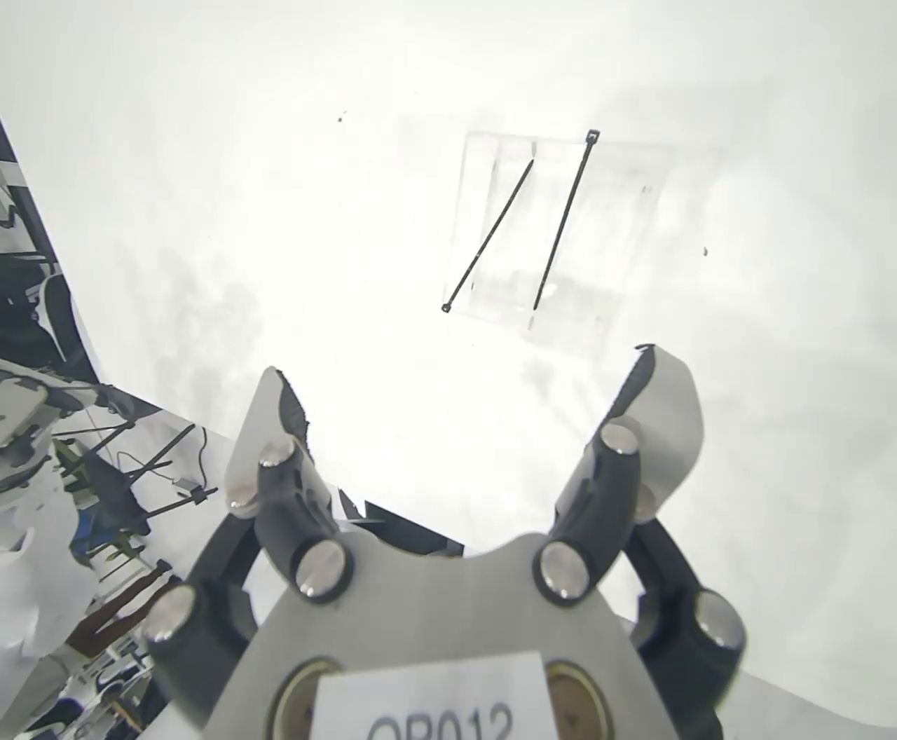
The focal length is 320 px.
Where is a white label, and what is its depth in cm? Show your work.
Location: (496, 697)
Edges: (317, 695), (548, 695)
Apparent size = 548 − 317 = 231 px
Real size ≈ 3.3 cm
Depth = focal length × real size / apparent size = 320 × 3.3 / 231 = 4.6 cm
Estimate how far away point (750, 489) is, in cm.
19.2
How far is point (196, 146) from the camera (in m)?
0.279
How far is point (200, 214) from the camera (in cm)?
30.8
